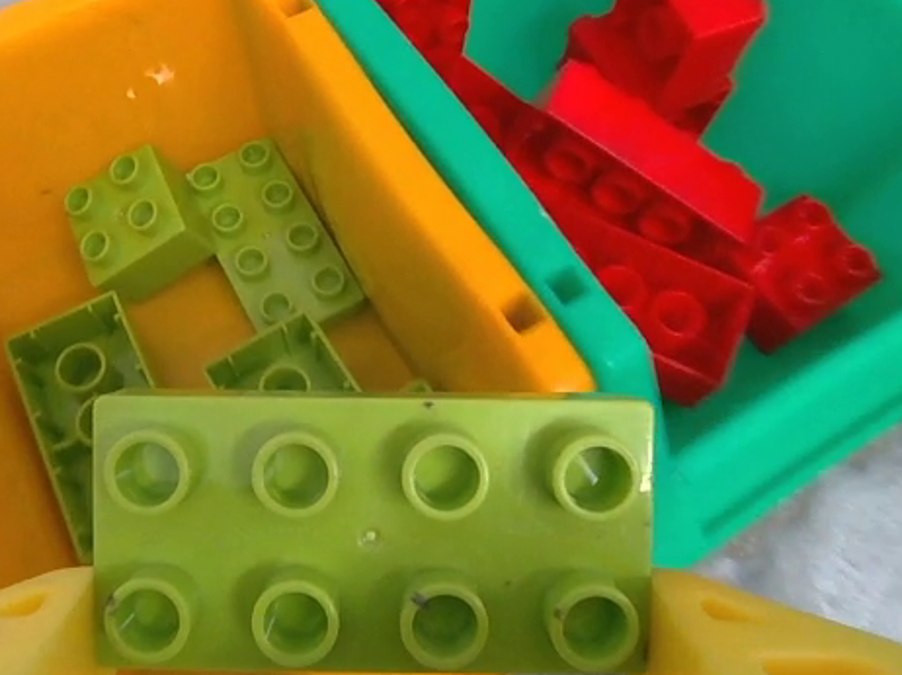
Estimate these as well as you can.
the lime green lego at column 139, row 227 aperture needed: 0.034 m.
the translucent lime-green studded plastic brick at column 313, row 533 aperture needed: 0.030 m.
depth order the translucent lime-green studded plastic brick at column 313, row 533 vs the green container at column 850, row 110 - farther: The green container.
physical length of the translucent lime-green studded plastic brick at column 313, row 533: 0.061 m.
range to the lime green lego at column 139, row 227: 0.206 m.
